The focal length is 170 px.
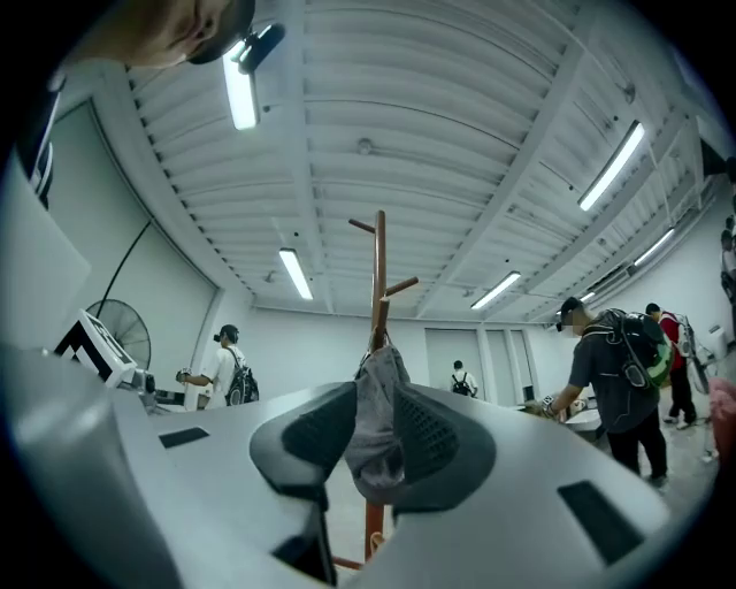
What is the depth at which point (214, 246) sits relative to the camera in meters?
2.65

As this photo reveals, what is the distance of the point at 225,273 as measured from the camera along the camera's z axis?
316.1 cm

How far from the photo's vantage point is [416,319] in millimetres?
4576

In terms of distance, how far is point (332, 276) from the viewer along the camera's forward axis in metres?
3.51

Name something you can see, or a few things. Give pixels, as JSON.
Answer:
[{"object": "bag", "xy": [376, 413]}]

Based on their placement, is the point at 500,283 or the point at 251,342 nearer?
the point at 500,283

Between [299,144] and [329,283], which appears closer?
[299,144]

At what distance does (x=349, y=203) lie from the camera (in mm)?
2082

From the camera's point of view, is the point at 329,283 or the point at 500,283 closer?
the point at 500,283

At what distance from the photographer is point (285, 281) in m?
3.72

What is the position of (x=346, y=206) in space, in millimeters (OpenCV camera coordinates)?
(-308, -1159, 2123)

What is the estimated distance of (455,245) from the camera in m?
2.63

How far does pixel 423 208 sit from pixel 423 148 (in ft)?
2.53

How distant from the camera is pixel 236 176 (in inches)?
63.18

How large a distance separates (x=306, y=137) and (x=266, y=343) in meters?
4.36

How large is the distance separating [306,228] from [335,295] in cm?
216.7

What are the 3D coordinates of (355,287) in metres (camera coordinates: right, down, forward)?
(-0.319, -0.180, 3.852)

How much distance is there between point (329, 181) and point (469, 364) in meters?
5.33
